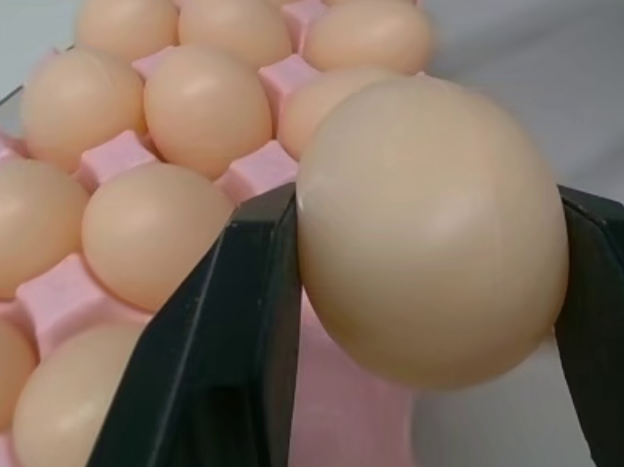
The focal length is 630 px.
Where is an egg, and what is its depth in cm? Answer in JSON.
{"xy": [432, 226], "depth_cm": 8.0}
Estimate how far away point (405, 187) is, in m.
0.083
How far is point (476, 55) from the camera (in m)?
0.281
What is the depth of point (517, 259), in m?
0.080
